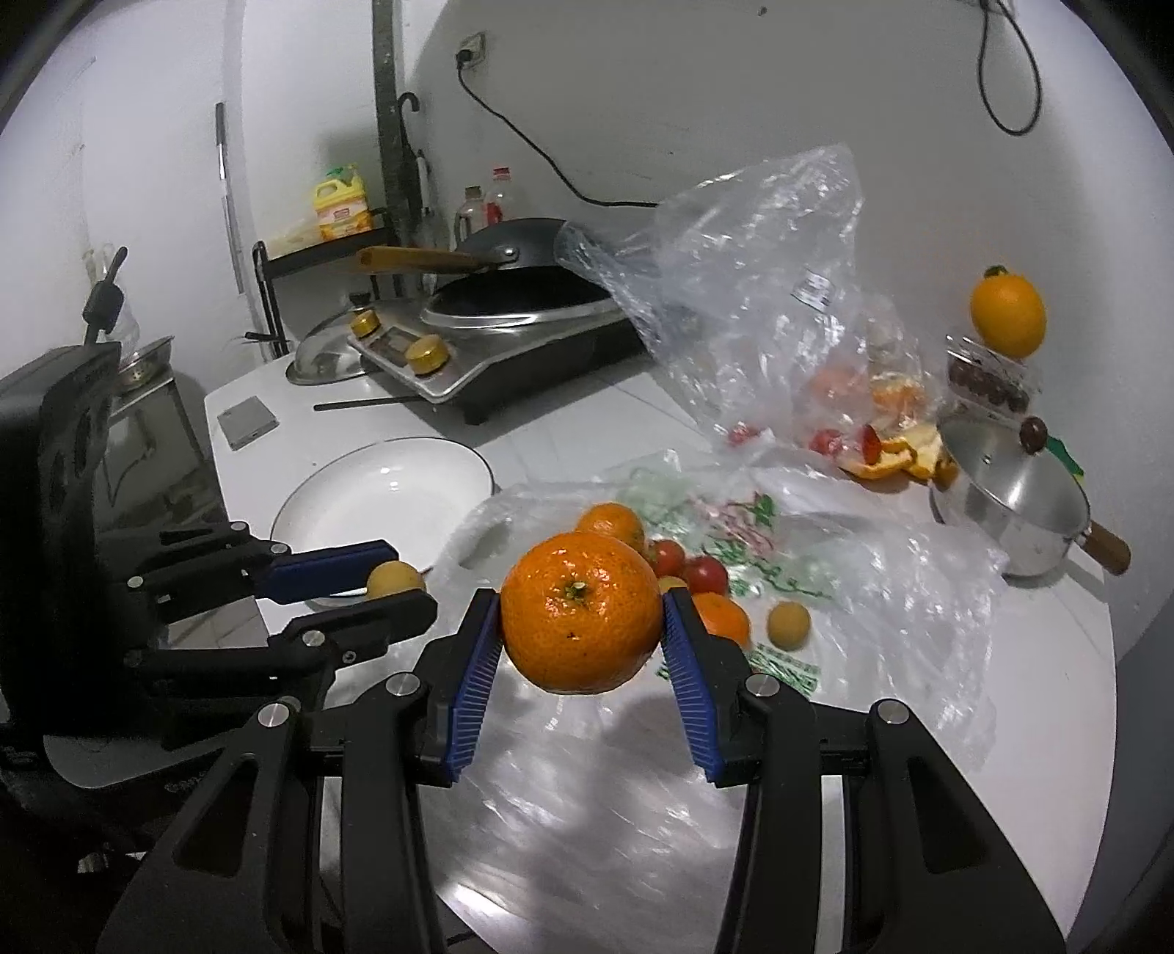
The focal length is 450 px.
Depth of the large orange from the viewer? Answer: 10.0 centimetres
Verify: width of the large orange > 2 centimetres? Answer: yep
